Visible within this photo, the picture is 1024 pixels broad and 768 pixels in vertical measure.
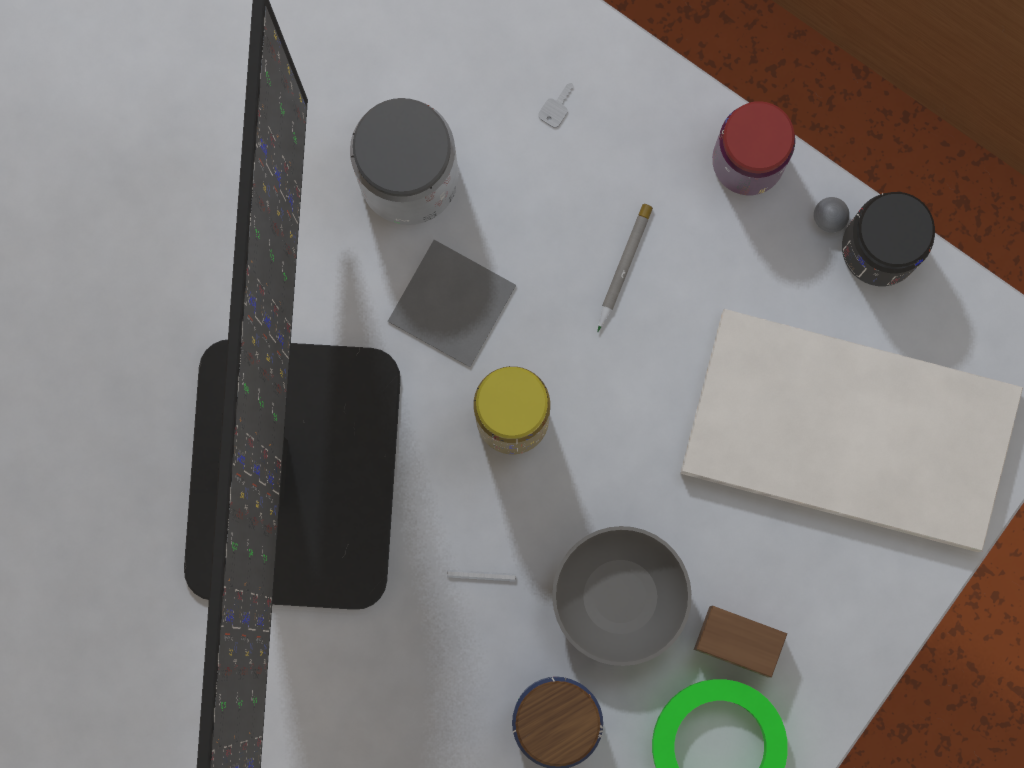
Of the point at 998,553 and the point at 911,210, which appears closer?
the point at 911,210

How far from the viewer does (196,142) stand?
7.634 ft

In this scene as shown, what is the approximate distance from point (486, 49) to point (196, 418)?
39.9 centimetres

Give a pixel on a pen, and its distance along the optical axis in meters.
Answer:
(625, 262), 2.305 meters

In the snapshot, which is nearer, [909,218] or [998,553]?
[909,218]

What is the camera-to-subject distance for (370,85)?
2331mm

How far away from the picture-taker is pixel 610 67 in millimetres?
2331

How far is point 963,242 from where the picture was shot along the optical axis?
306.3 cm

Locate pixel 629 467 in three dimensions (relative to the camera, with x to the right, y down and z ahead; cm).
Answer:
(9.9, 7.0, 229.7)

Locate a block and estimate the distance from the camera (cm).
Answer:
(740, 641), 224.0 cm

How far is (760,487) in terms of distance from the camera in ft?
7.447

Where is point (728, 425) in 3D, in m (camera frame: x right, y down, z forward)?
(0.180, 0.035, 2.275)

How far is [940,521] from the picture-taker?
226.6cm

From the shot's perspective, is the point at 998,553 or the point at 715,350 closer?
the point at 715,350

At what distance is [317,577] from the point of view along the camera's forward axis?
2.279 metres

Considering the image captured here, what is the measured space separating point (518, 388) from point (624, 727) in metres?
0.319

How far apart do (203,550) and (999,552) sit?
1.093m

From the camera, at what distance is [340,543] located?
2.282m

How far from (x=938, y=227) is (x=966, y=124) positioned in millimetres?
120
